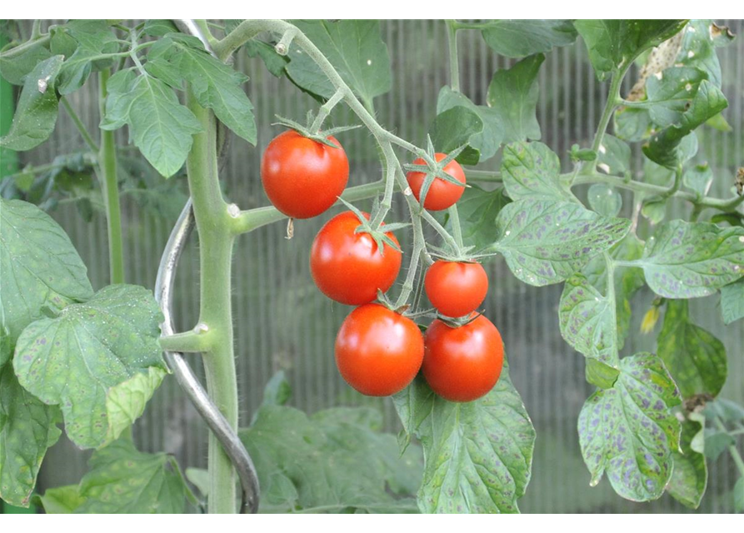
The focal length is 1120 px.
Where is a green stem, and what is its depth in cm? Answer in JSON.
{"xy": [213, 301], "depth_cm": 71.7}
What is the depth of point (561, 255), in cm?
66.0
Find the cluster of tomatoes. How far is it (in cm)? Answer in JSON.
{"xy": [373, 270], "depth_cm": 61.5}
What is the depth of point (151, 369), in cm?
61.5
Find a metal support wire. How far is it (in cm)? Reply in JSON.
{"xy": [178, 358], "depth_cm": 69.3}
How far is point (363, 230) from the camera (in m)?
0.616
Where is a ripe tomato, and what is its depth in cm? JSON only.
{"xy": [352, 261], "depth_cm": 61.0}
